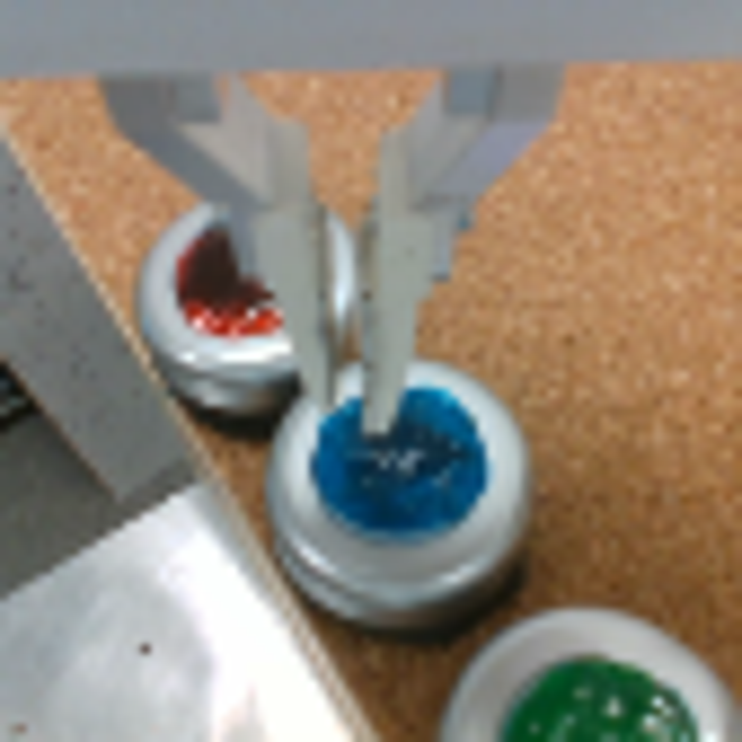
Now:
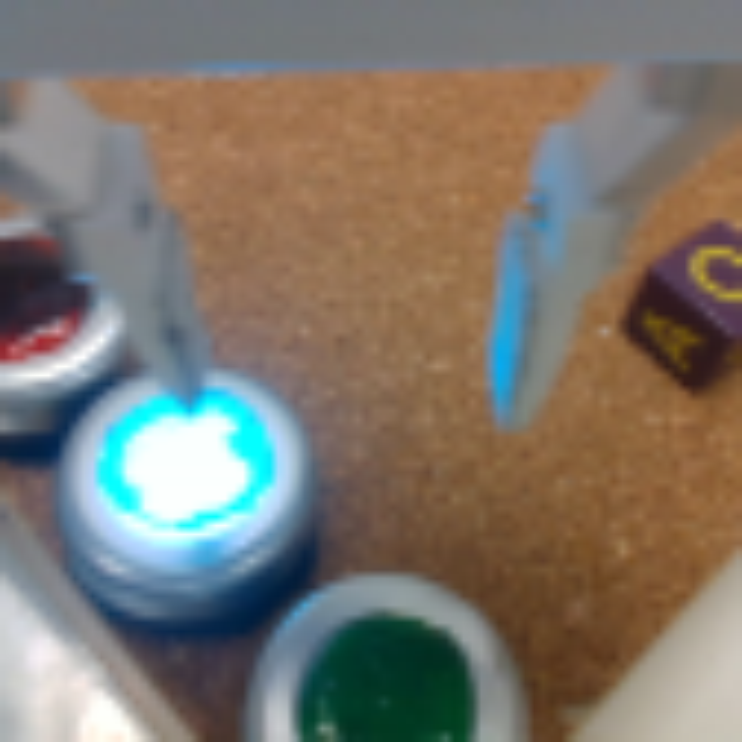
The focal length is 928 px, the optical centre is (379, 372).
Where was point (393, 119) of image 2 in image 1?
[646, 99]
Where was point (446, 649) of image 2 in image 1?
[673, 711]
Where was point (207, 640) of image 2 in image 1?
[402, 649]
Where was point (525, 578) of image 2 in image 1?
out of view
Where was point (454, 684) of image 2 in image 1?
out of view
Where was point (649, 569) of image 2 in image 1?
out of view
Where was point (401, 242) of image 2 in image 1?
[645, 237]
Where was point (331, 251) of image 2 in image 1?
[564, 243]
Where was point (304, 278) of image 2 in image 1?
[533, 270]
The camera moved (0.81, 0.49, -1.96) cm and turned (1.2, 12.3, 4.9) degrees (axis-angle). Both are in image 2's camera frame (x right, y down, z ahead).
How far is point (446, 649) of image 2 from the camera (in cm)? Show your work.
Match in image 1: (673, 711)
Lens distortion: small
Without the rotation = (673, 711) rotated by (-1.2, -12.3, -4.9) degrees = (493, 700)
Parallax in y = 700 - 649 = 51 px
Pixels from centre = 700 - 372 = 328 px
Depth = (focal length * move down - pixels from centre * move ahead) / parallax = (928 * 0.49 - 328 * (-1.96)) / 51 = (454.72 - (-642.88)) / 51 = 1097.6 / 51 = 21.5 cm
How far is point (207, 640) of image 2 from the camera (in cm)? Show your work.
Match in image 1: (402, 649)
Lens distortion: small
Without the rotation = (402, 649) rotated by (-1.2, -12.3, -4.9) degrees = (226, 680)
Parallax in y = 680 - 640 = 40 px
Pixels from centre = 680 - 372 = 308 px
Depth = (focal length * move down - pixels from centre * move ahead) / parallax = (928 * 0.49 - 308 * (-1.96)) / 40 = (454.72 - (-603.68)) / 40 = 1058.4 / 40 = 26.5 cm
